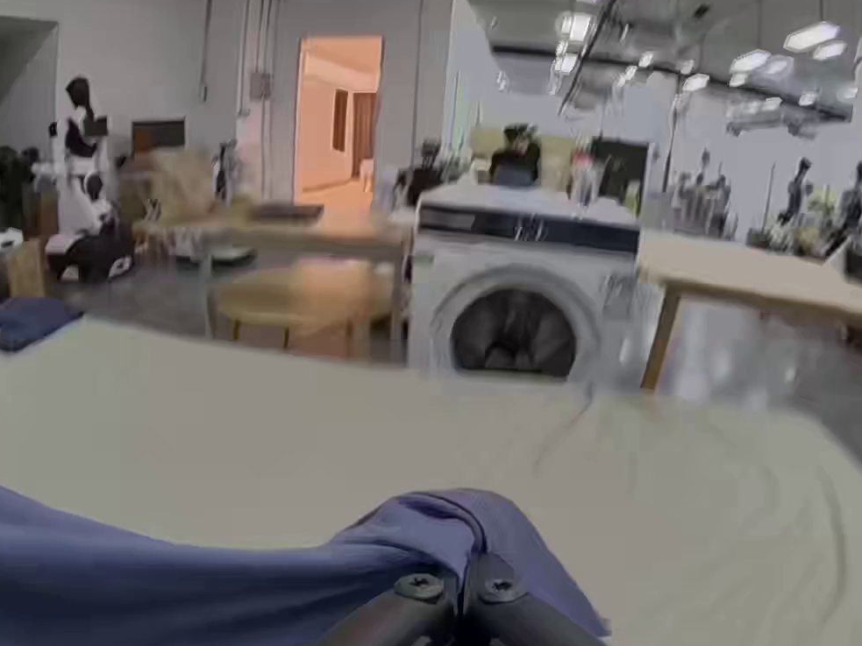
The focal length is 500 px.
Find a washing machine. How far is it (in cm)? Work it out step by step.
Location: (523, 280)
Edge pixels: (412, 274), (637, 291)
Apparent size = sqrt((637 - 412)^2 + (291 - 274)^2) = 226 px
Actual size ≈ 58.5 cm
Distance = focal length * actual size / apparent size = 500 * 58.5 / 226 = 129.4 cm
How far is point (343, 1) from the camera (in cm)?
518.1
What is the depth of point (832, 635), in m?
0.374
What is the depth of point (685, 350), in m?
2.894
